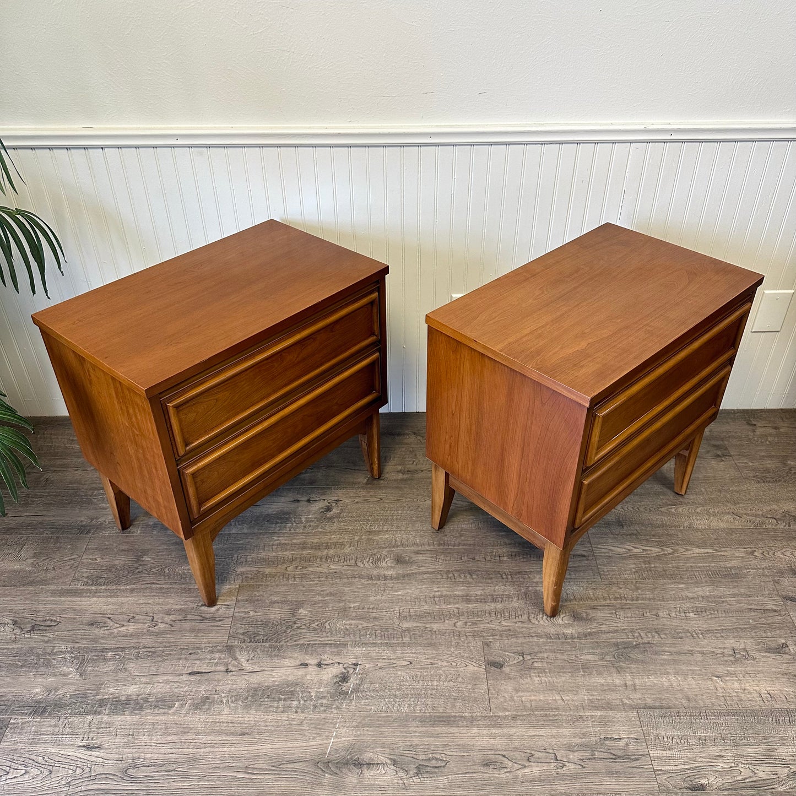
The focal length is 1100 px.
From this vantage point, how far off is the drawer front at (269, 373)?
210.3 cm
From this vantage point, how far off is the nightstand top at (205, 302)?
212.1 cm
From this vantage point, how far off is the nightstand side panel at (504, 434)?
206.2 cm
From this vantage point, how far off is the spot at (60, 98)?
232.6 cm
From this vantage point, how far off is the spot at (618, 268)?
222.0 cm
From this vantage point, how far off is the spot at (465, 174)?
245.8 cm
